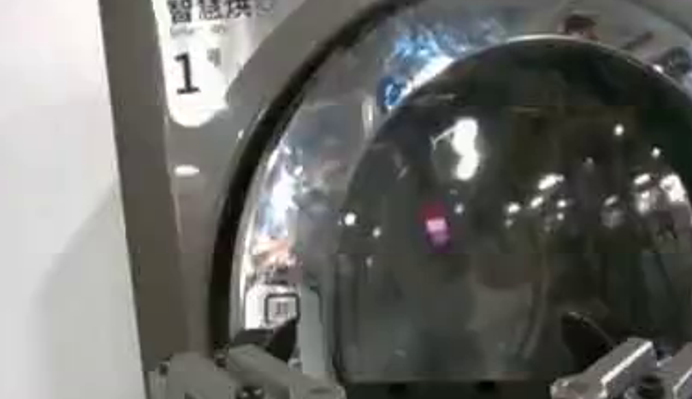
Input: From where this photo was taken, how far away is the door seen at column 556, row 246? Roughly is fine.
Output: Measured from the camera, the door seen at column 556, row 246 is 58 centimeters away.
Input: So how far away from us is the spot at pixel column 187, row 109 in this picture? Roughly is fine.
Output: The z-distance from the camera to the spot at pixel column 187, row 109 is 52 centimeters.
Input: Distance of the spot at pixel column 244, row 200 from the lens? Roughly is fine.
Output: Measured from the camera, the spot at pixel column 244, row 200 is 51 centimeters away.
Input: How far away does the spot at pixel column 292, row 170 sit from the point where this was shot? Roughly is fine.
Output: The range from the camera to the spot at pixel column 292, row 170 is 51 centimeters.
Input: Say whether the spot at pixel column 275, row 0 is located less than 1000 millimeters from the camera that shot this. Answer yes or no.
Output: Yes.
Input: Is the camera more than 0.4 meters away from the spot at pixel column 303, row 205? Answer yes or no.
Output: Yes.
